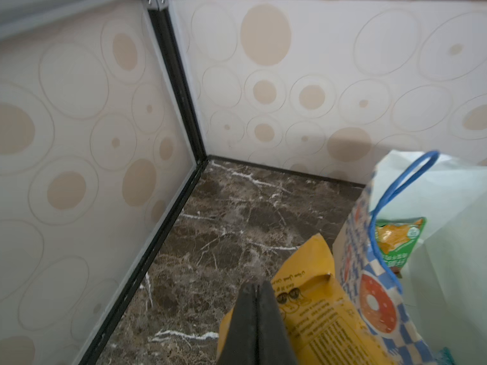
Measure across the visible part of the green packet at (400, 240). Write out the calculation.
True size ≈ 8.6 cm
Edges: (400, 219), (402, 266)
Apparent size = sqrt((402 - 400)^2 + (266 - 219)^2) = 47 px
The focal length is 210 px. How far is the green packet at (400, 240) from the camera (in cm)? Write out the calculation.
Depth = focal length * true size / apparent size = 210 * 8.6 / 47 = 38.4 cm
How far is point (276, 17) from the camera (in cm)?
40.4
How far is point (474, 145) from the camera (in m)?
0.465
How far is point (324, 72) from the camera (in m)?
0.448
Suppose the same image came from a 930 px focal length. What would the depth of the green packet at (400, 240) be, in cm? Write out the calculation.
Depth = focal length * true size / apparent size = 930 * 8.6 / 47 = 170.2 cm
